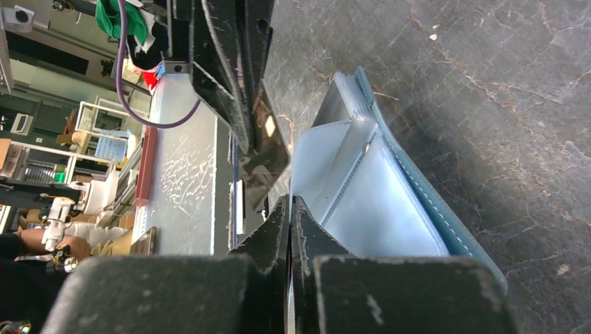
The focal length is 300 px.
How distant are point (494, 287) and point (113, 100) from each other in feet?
18.882

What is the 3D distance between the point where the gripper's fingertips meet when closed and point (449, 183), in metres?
0.103

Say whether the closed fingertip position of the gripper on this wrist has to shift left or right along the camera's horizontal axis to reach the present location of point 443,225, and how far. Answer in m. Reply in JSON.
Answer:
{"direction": "right", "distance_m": 0.060}

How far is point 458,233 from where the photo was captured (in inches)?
4.43

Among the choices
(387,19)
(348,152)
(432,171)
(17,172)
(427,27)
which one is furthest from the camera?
(17,172)

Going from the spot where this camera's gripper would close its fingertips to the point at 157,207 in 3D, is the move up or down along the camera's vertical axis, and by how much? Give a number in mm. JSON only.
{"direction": "down", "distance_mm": 67}

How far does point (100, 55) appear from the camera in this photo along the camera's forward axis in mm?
4979

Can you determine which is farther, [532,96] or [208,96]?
[208,96]

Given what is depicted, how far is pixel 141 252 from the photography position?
23.99 inches

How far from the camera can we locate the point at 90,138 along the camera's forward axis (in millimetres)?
3932

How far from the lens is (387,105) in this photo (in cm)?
23.3

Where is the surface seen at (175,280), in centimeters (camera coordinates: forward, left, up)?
(3.2, 1.3, -1.2)

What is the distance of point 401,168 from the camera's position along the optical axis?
0.133m

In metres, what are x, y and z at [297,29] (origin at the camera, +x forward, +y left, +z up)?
(0.361, -0.005, 0.167)

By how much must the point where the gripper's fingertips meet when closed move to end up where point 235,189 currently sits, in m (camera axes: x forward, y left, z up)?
(0.240, 0.074, -0.011)

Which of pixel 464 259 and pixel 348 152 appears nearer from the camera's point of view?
pixel 464 259

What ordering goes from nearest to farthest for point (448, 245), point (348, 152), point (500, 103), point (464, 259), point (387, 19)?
1. point (464, 259)
2. point (448, 245)
3. point (348, 152)
4. point (500, 103)
5. point (387, 19)

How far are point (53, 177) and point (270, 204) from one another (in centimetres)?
394.1

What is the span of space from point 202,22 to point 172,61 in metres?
0.043

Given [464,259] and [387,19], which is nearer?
[464,259]

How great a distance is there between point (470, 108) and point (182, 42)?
20.0 cm

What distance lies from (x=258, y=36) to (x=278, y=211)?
129mm

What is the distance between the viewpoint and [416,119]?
0.691ft

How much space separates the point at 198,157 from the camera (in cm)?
51.3

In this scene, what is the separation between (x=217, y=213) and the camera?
411 millimetres

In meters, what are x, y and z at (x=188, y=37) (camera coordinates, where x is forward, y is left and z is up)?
(0.217, 0.076, 0.095)

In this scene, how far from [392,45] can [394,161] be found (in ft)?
0.493
